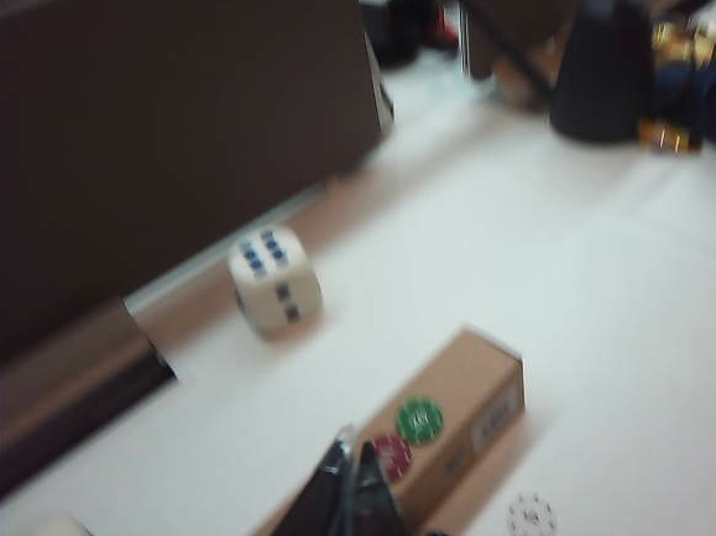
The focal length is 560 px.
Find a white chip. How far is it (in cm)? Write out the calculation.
Location: (531, 514)
Endpoints: (508, 515), (553, 515)
Size in pixels = 553 - 508 = 45 px
Real size: about 3.5 cm
Depth = focal length * real size / size in pixels = 560 * 3.5 / 45 = 43.6 cm
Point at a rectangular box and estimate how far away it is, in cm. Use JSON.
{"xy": [473, 378], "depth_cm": 47.7}
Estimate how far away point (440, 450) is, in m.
0.436
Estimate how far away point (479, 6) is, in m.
0.823
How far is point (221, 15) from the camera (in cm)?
60.2
